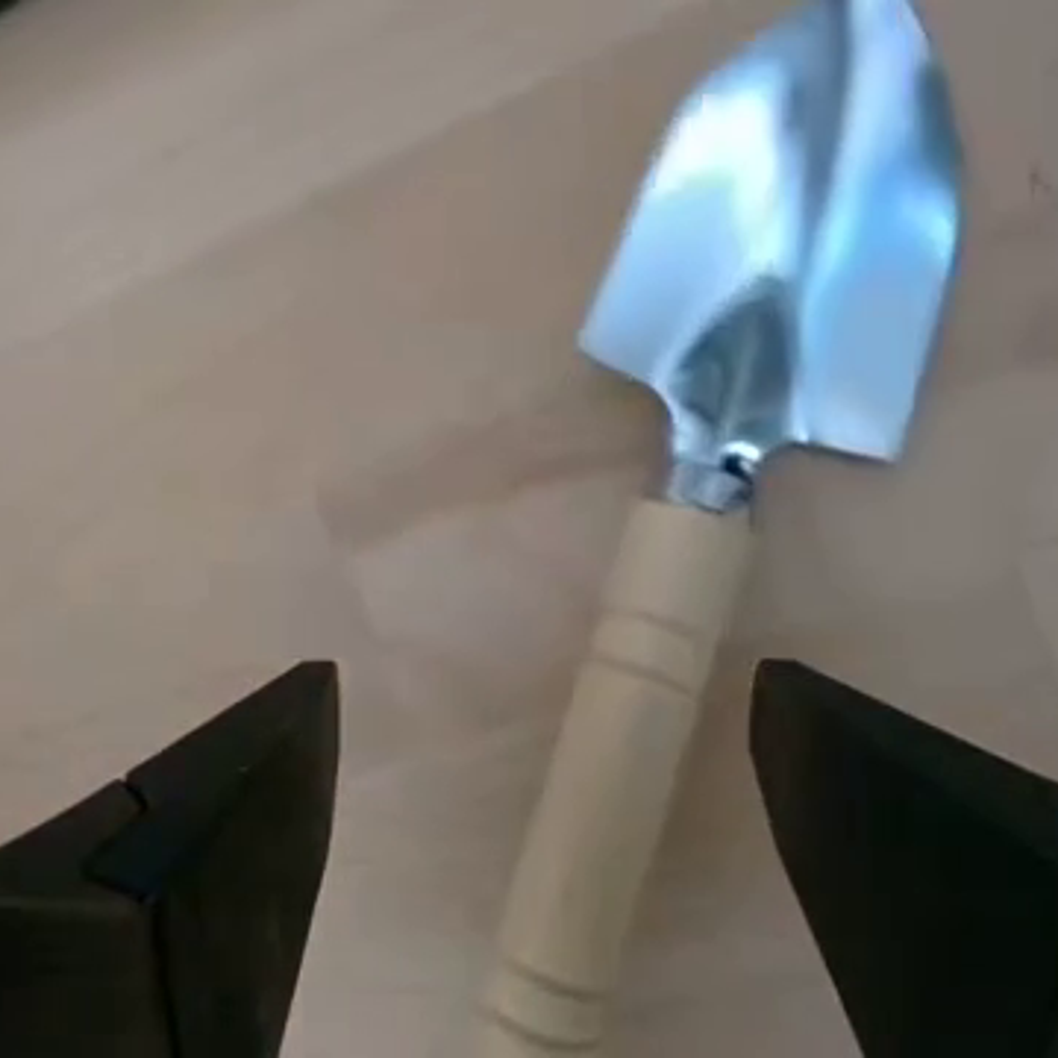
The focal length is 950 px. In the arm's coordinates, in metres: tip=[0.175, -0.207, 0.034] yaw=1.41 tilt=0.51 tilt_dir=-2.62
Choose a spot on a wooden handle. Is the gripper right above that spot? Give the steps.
Wooden handle: at (674, 586)
Where the gripper would land: (597, 667)
Gap right in the image ≈ 0.011 m
Gap up in the image ≈ 0.012 m
Image right, in the arm's axes = (cos(yaw), sin(yaw)) = (cos(1.41), sin(1.41)) = (0.160, 0.987)
Image up, in the arm's axes = (-sin(yaw), cos(yaw)) = (-0.987, 0.160)
Move = gap right × image right + gap up × image up = 0.011 × (0.160, 0.987) + 0.012 × (-0.987, 0.160) = (-0.010, 0.013) m
Target = tip + move = (0.175, -0.207) + (-0.010, 0.013) = (0.165, -0.194) m
Length of the move = √((-0.010)² + 0.013²) = 0.016 m
Lined up (within 0.02 m)? 0.016 < 0.02, so yes
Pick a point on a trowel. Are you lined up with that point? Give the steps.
Trowel: at (774, 289)
Where the gripper would land: (597, 667)
Gap right in the image ≈ 0.026 m
Gap up in the image ≈ 0.055 m
Image right, in the arm's axes = (cos(yaw), sin(yaw)) = (cos(1.41), sin(1.41)) = (0.160, 0.987)
Image up, in the arm's axes = (-sin(yaw), cos(yaw)) = (-0.987, 0.160)
Move = gap right × image right + gap up × image up = 0.026 × (0.160, 0.987) + 0.055 × (-0.987, 0.160) = (-0.050, 0.034) m
Target = tip + move = (0.175, -0.207) + (-0.050, 0.034) = (0.125, -0.173) m
Length of the move = √((-0.050)² + 0.034²) = 0.060 m
Lined up (within 0.02 m)? 0.060 ≥ 0.02, so no
